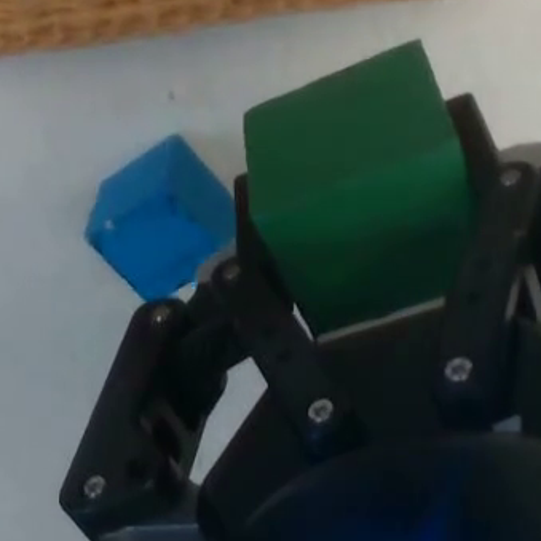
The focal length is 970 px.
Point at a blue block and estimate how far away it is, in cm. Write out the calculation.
Position in the image: (158, 219)
Opposite edges: (109, 264), (213, 174)
Size in the image = sqrt((213 - 109)**2 + (264 - 174)**2) = 138 px
Actual size ~ 6.8 cm
Distance from the camera = focal length * actual size / size in the image = 970 * 6.8 / 138 = 47.8 cm
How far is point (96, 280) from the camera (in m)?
0.525
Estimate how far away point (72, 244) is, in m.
0.512
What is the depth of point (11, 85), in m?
0.455
